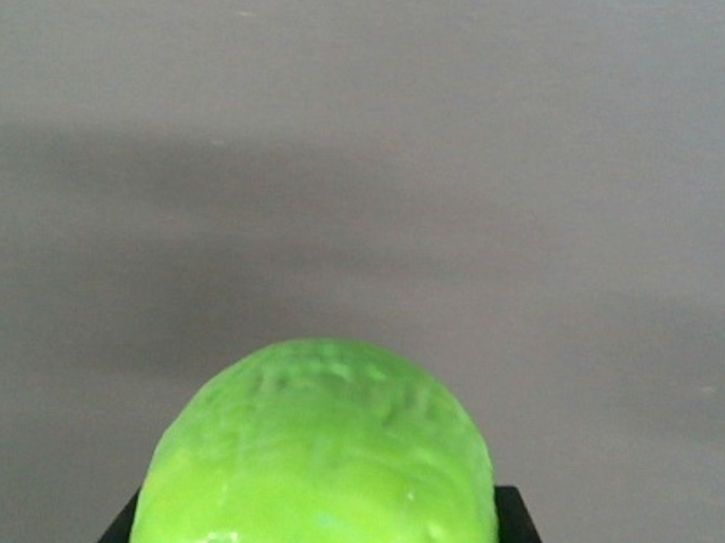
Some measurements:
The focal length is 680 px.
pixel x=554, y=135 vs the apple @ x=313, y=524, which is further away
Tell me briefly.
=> Pixel x=554, y=135 sits farther back.
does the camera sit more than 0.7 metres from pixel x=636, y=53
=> no
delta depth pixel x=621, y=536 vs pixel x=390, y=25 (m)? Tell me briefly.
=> Approximately 0.084 metres.
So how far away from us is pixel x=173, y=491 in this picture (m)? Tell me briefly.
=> Its depth is about 0.112 metres.
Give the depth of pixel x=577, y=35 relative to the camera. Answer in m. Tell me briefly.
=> The camera is 0.304 metres from pixel x=577, y=35.
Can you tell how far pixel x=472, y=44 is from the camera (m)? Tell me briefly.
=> It's roughly 0.309 metres from the lens.
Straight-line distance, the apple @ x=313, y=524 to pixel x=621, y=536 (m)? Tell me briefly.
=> Roughly 0.352 metres.
